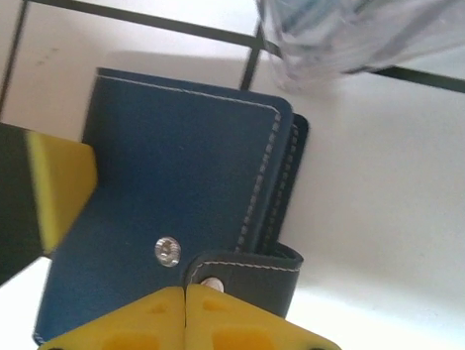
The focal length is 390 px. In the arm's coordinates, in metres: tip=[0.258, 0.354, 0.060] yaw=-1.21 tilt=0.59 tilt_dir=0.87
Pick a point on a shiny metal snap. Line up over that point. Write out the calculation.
Shiny metal snap: pixel (167, 248)
Where the gripper would land: (226, 265)
Gap right in the picture ≈ -0.014 m
Gap up in the picture ≈ 0.009 m
Picture right, in the arm's axes = (cos(yaw), sin(yaw)) = (cos(-1.21), sin(-1.21)) = (0.353, -0.936)
Picture up, in the arm's axes = (-sin(yaw), cos(yaw)) = (0.936, 0.353)
Move = gap right * picture right + gap up * picture up = -0.014 * (0.353, -0.936) + 0.009 * (0.936, 0.353) = (0.003, 0.016) m
New position = tip + move = (0.258, 0.354) + (0.003, 0.016) = (0.261, 0.370) m
Distance to move = sqrt(0.003^2 + 0.016^2) = 0.016 m
Lined up to begin with (within 0.02 m)? 0.016 < 0.02, so yes
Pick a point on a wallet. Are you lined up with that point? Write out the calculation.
Wallet: pixel (198, 160)
Where the gripper would land: (226, 265)
Gap right in the picture ≈ -0.003 m
Gap up in the picture ≈ 0.037 m
Picture right, in the arm's axes = (cos(yaw), sin(yaw)) = (cos(-1.21), sin(-1.21)) = (0.353, -0.936)
Picture up, in the arm's axes = (-sin(yaw), cos(yaw)) = (0.936, 0.353)
Move = gap right * picture right + gap up * picture up = -0.003 * (0.353, -0.936) + 0.037 * (0.936, 0.353) = (0.034, 0.016) m
New position = tip + move = (0.258, 0.354) + (0.034, 0.016) = (0.292, 0.370) m
Distance to move = sqrt(0.034^2 + 0.016^2) = 0.038 m
Lined up (within 0.02 m)? 0.038 >= 0.02, so no
